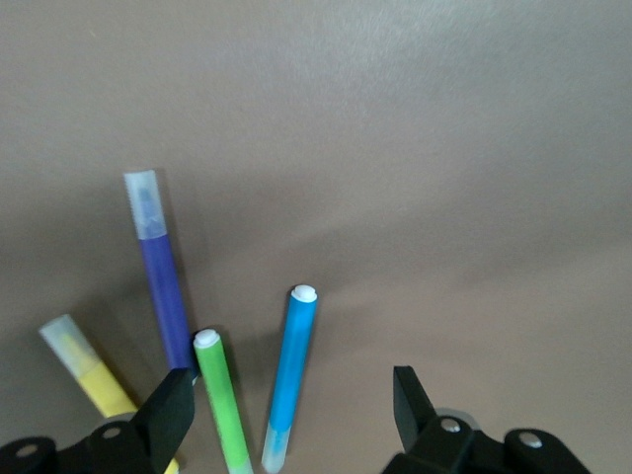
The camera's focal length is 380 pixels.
If the arm must stay on the far side of the green pen near (209, 350) from the yellow pen near (64, 338), which side of the green pen near (209, 350) should it be on, left or right? Return JSON.
=> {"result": "right"}
Held up as a printed transparency and seen from its reverse side, which side of the green pen near (209, 350) would the yellow pen near (64, 338) be on, left or right? Return JSON.
=> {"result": "right"}
